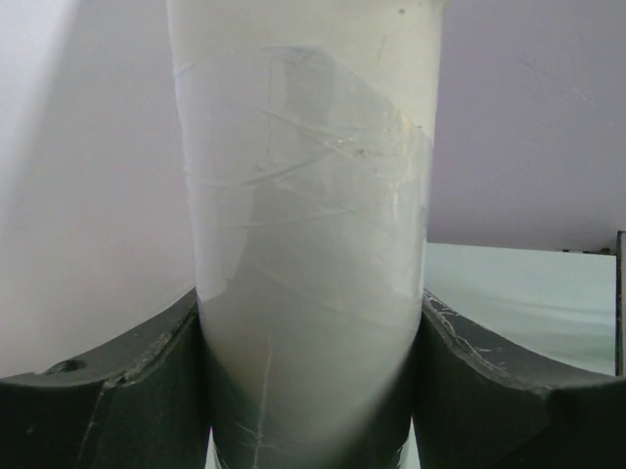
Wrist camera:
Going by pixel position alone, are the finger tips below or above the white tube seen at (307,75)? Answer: below
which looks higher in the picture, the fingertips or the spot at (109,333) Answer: the fingertips
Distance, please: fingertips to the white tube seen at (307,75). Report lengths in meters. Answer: 0.088
